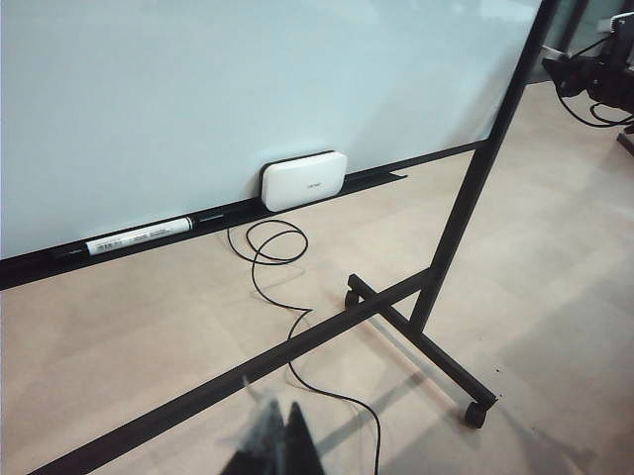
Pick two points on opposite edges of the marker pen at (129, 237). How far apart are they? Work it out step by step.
Real span ~ 17.7 cm
Endpoints: (54, 256), (223, 215)
Span in the image = sqrt((223 - 54)**2 + (256 - 215)**2) = 174 px
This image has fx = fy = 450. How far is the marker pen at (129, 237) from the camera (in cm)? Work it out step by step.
Distance from the camera = focal length * real span / span in the image = 450 * 17.7 / 174 = 45.8 cm
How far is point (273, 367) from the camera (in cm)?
82.5
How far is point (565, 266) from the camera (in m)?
1.773
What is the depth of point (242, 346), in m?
1.239
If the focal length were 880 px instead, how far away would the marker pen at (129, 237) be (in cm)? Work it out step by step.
Distance from the camera = focal length * real span / span in the image = 880 * 17.7 / 174 = 89.5 cm
